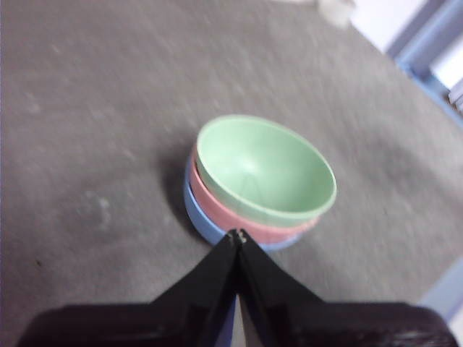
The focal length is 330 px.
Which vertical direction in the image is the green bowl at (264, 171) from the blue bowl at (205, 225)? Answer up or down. up
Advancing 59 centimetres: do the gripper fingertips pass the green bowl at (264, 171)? Yes.
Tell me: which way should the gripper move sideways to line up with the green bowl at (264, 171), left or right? right
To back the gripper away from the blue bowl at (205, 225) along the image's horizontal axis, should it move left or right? right
